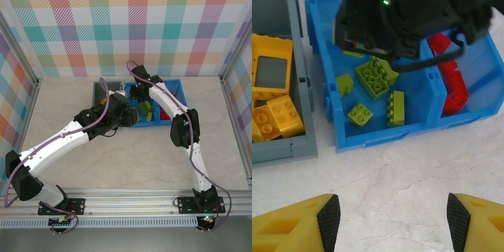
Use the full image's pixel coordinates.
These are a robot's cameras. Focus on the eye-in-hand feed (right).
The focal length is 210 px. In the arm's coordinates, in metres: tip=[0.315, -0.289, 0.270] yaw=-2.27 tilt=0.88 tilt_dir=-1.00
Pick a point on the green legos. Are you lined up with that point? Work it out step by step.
Green legos: at (376, 78)
Going straight down, the gripper lands at: (338, 207)
Offset right in the picture ~ 0.046 m
Offset up in the picture ~ 0.217 m
Picture right, in the arm's axes = (cos(yaw), sin(yaw)) = (cos(-2.27), sin(-2.27)) = (-0.644, -0.765)
Picture up, in the arm's axes = (-sin(yaw), cos(yaw)) = (0.765, -0.644)
Move = offset right * picture right + offset up * picture up = 0.046 * (-0.644, -0.765) + 0.217 * (0.765, -0.644) = (0.136, -0.175) m
Target = tip + move = (0.315, -0.289) + (0.136, -0.175) = (0.451, -0.464) m
Length of the move = sqrt(0.136**2 + (-0.175)**2) = 0.222 m
Lined up (within 0.02 m)? 0.222 >= 0.02, so no
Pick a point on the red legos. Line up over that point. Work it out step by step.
Red legos: at (455, 89)
Going straight down, the gripper lands at: (338, 207)
Offset right in the picture ~ 0.207 m
Offset up in the picture ~ 0.220 m
Picture right, in the arm's axes = (cos(yaw), sin(yaw)) = (cos(-2.27), sin(-2.27)) = (-0.644, -0.765)
Picture up, in the arm's axes = (-sin(yaw), cos(yaw)) = (0.765, -0.644)
Move = offset right * picture right + offset up * picture up = 0.207 * (-0.644, -0.765) + 0.220 * (0.765, -0.644) = (0.035, -0.300) m
Target = tip + move = (0.315, -0.289) + (0.035, -0.300) = (0.350, -0.589) m
Length of the move = sqrt(0.035**2 + (-0.300)**2) = 0.302 m
Already lined up (within 0.02 m)? 0.302 >= 0.02, so no
